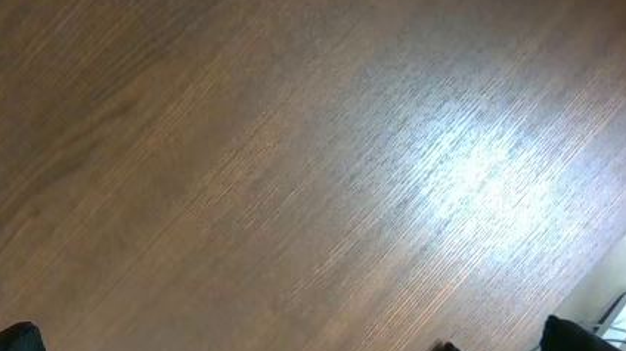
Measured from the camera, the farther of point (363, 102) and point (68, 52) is point (363, 102).
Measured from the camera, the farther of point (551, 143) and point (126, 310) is point (551, 143).
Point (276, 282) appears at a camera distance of 14.5 inches.
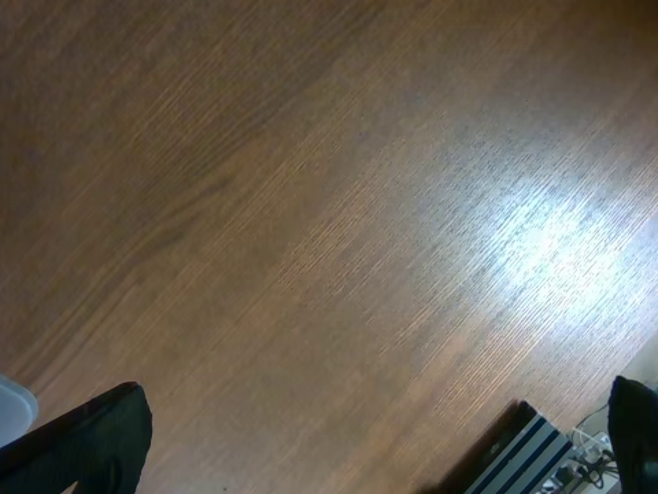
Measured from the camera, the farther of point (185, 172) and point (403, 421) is point (403, 421).
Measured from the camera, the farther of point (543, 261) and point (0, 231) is point (543, 261).
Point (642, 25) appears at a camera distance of 13.6 inches.
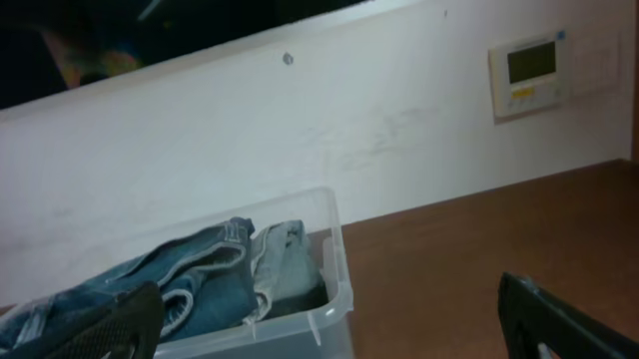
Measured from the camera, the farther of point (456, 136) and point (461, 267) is point (456, 136).
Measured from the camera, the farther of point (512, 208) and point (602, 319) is point (512, 208).
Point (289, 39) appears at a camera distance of 21.8 inches.
